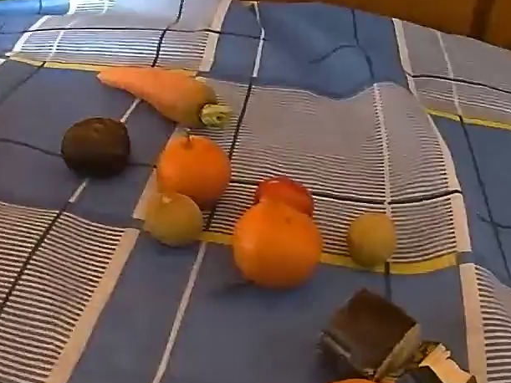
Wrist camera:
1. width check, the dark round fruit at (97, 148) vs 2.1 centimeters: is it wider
Yes
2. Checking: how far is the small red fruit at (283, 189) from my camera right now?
About 25.3 centimeters from the camera.
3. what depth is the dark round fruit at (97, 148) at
It's roughly 28.8 centimeters from the lens.
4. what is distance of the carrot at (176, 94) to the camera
Maybe 32.0 centimeters.
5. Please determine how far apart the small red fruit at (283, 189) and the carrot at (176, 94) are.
Straight line: 10.7 centimeters.
